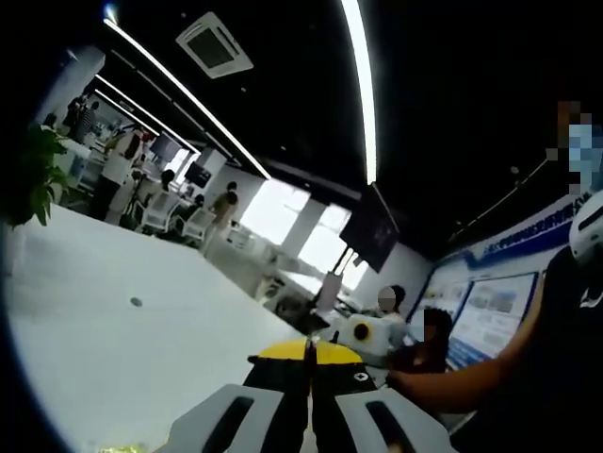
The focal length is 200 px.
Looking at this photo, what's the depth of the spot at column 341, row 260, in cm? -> 121.4 cm
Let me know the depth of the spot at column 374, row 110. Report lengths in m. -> 1.431 m
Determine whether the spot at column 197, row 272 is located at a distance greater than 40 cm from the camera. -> yes
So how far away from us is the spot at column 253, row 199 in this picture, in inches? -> 220.2 in
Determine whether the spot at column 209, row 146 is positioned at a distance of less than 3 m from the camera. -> no
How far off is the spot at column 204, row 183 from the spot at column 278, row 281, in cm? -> 246.9 cm
